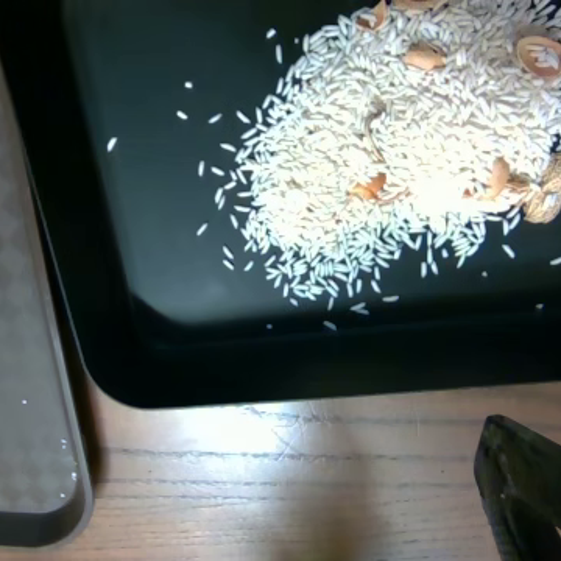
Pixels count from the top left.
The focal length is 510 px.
The approach depth from the fingertips to the black tray located at column 170, row 314 is about fourteen centimetres.
Compared with the jaws, the black tray located at column 170, row 314 is off to the left.
